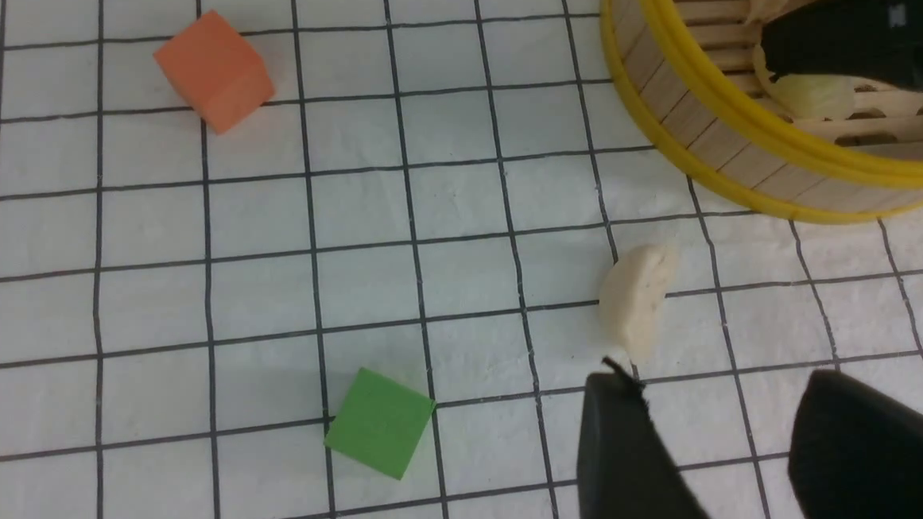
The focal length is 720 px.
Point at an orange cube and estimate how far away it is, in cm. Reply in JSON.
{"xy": [212, 70], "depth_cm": 33.1}
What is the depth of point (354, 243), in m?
0.349
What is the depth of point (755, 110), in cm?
31.5
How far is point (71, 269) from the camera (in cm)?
33.3
